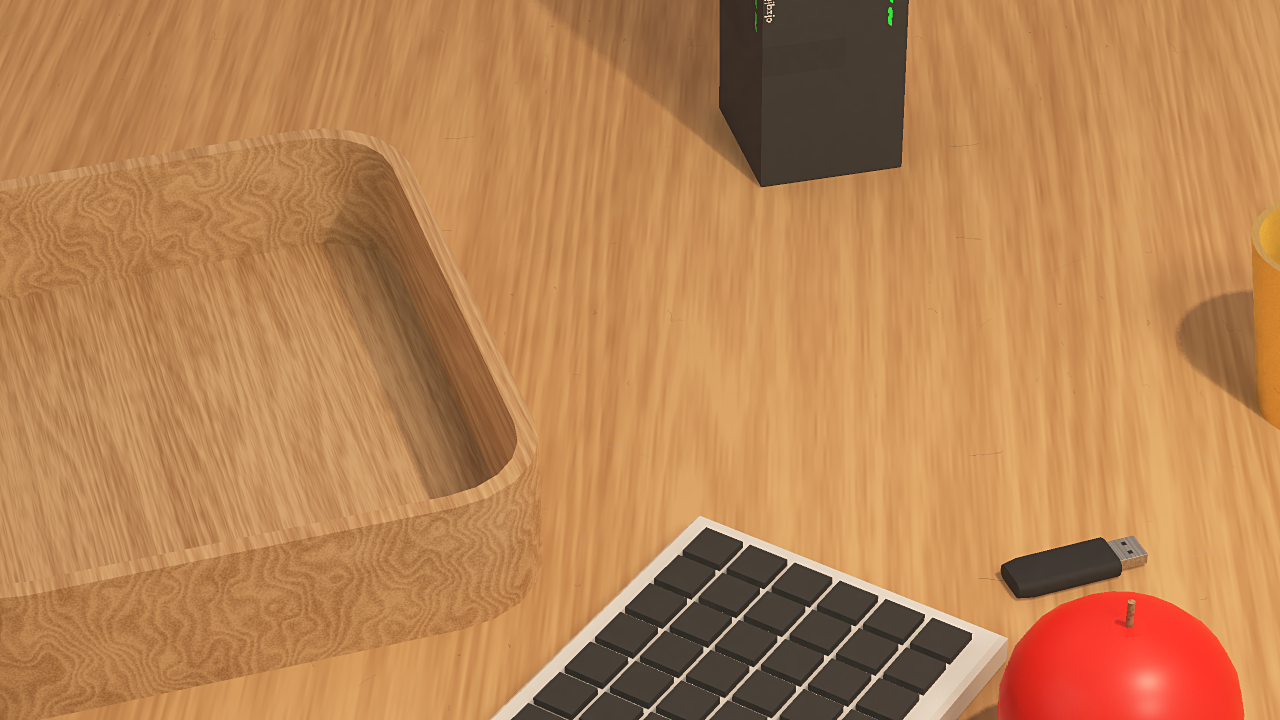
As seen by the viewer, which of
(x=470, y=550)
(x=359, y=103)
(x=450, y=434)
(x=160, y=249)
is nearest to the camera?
(x=470, y=550)

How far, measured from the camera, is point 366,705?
106.4 centimetres

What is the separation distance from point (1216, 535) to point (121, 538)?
0.411m

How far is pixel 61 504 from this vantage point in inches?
45.46

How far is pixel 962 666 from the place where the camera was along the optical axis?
105.6cm

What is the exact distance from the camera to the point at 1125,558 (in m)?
1.115

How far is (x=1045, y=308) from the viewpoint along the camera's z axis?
1258mm

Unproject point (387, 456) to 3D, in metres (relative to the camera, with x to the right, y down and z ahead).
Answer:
(-0.098, 0.038, 1.177)

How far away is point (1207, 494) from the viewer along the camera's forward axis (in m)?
1.155

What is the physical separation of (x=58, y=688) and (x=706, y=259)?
1.200 feet

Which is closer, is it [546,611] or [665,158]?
[546,611]

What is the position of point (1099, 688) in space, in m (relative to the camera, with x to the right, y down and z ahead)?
(0.147, 0.105, 0.967)

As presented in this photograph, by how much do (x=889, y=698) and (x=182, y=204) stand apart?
40.3 cm

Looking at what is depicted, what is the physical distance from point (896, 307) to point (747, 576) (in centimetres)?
20.6

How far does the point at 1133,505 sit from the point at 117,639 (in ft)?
1.261

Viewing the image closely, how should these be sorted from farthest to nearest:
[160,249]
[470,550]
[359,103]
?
[359,103], [160,249], [470,550]

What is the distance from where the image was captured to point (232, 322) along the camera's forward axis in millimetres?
1252

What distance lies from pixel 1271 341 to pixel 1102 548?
4.54 inches

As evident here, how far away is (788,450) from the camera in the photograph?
118.1 centimetres

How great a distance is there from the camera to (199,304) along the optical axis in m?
1.263

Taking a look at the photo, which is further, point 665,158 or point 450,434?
point 665,158

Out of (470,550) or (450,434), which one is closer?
(470,550)

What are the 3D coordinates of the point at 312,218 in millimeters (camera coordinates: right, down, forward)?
(-140, -60, 1291)
